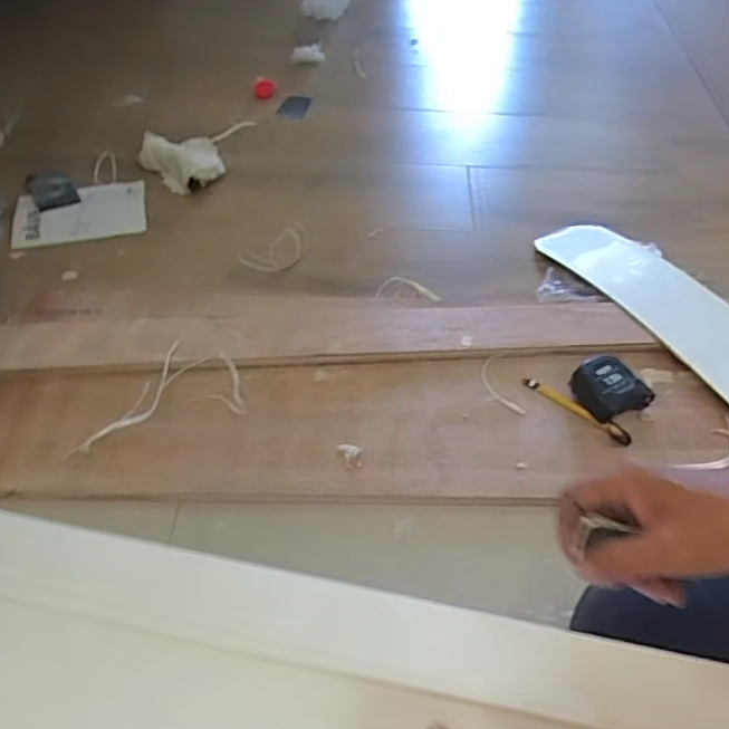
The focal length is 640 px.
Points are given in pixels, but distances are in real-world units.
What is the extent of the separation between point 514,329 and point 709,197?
2.012ft

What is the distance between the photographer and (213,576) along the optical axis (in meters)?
0.394

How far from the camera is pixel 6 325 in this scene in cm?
88.1

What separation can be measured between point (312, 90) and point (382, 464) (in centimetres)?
107.8

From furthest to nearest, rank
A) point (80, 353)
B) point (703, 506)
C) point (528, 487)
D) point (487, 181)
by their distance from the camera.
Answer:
point (487, 181) → point (80, 353) → point (528, 487) → point (703, 506)

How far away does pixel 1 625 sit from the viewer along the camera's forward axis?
1.254 feet

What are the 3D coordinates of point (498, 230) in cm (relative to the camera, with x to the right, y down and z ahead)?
(23.1, -23.1, 110.6)

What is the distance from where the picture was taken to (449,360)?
0.872 meters

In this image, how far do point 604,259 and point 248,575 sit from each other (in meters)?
0.851

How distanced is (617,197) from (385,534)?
82.0 centimetres

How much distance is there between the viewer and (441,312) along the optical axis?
922 millimetres

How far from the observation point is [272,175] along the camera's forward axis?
1.214 m

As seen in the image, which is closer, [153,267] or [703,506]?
[703,506]

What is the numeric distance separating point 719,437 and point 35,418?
2.784 feet

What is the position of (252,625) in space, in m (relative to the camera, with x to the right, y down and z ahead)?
(-0.065, 0.153, 0.376)

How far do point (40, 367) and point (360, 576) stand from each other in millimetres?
485

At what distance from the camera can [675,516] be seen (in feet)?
1.170

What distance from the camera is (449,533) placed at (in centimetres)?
73.2

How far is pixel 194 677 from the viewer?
1.206 feet

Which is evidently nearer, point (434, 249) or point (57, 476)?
point (57, 476)

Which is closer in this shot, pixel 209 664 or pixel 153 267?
pixel 209 664

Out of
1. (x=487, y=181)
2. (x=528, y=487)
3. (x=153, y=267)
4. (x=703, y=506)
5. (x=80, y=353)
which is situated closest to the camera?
(x=703, y=506)

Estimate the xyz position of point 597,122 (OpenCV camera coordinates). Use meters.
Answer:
(0.500, -0.519, 1.374)
